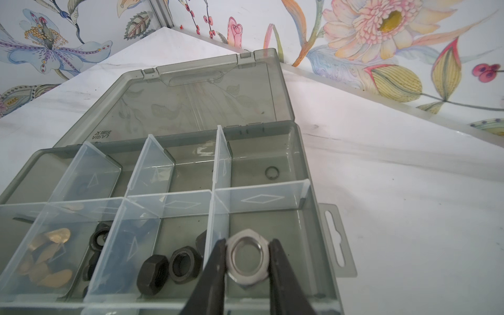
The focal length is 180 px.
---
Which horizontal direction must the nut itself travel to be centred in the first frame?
Right.
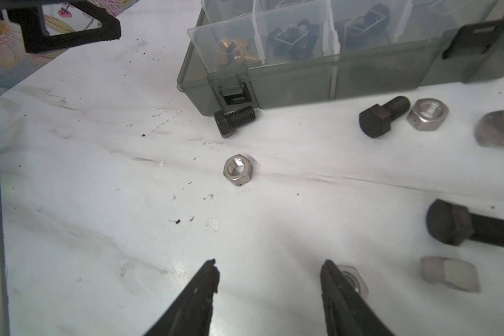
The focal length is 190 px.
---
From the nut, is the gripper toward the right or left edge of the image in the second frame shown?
Left.
